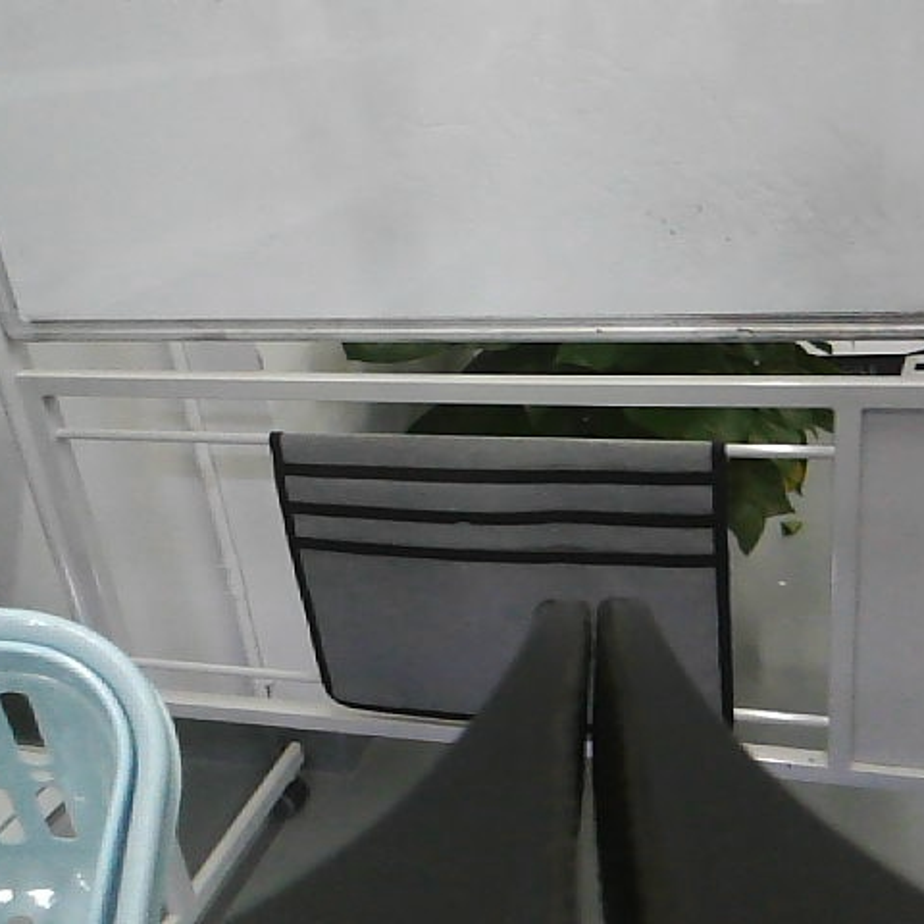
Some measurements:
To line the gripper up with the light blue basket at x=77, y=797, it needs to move 5.8 inches left.
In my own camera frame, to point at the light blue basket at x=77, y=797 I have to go down.
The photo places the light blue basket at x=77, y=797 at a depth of 11.0 inches.
